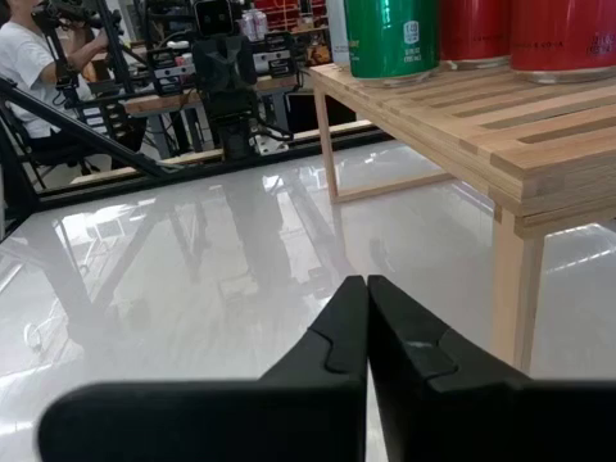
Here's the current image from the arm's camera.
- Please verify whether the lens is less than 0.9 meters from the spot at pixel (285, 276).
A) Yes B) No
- A
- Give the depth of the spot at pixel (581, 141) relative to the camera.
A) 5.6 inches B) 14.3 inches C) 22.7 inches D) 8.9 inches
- A
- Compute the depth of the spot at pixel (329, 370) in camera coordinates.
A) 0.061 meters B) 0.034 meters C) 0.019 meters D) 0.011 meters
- A
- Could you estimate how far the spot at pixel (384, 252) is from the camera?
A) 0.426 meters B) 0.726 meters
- A
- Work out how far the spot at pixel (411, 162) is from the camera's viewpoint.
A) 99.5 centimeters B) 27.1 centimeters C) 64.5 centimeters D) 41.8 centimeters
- C
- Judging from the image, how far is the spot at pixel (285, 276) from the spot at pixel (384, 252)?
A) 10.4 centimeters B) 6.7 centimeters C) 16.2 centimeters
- A
